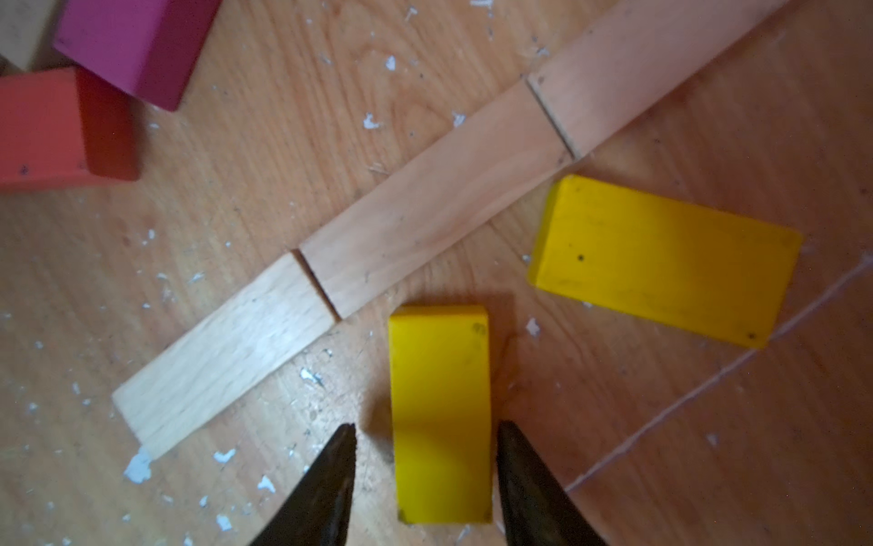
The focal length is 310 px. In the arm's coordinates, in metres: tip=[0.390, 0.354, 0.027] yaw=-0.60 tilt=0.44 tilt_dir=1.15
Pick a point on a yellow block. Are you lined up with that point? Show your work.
Yellow block: at (439, 401)
Going straight down, the gripper lands at: (429, 440)
Offset right in the picture ~ 0.004 m
Offset up in the picture ~ 0.016 m
Picture right, in the arm's axes = (cos(yaw), sin(yaw)) = (cos(-0.60), sin(-0.60)) = (0.825, -0.565)
Picture up, in the arm's axes = (-sin(yaw), cos(yaw)) = (0.565, 0.825)
Move = offset right * picture right + offset up * picture up = 0.004 * (0.825, -0.565) + 0.016 * (0.565, 0.825) = (0.012, 0.011) m
Target = tip + move = (0.390, 0.354) + (0.012, 0.011) = (0.402, 0.365) m
Distance to move = sqrt(0.012**2 + 0.011**2) = 0.016 m
Lined up (within 0.02 m)? 0.016 < 0.02, so yes
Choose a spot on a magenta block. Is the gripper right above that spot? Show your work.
Magenta block: at (128, 42)
Going straight down, the gripper lands at: (429, 440)
Offset right in the picture ~ -0.090 m
Offset up in the picture ~ 0.113 m
Picture right, in the arm's axes = (cos(yaw), sin(yaw)) = (cos(-0.60), sin(-0.60)) = (0.825, -0.565)
Picture up, in the arm's axes = (-sin(yaw), cos(yaw)) = (0.565, 0.825)
Move = offset right * picture right + offset up * picture up = -0.090 * (0.825, -0.565) + 0.113 * (0.565, 0.825) = (-0.010, 0.144) m
Target = tip + move = (0.390, 0.354) + (-0.010, 0.144) = (0.380, 0.498) m
Distance to move = sqrt((-0.010)**2 + 0.144**2) = 0.144 m
Lined up (within 0.02 m)? 0.144 >= 0.02, so no
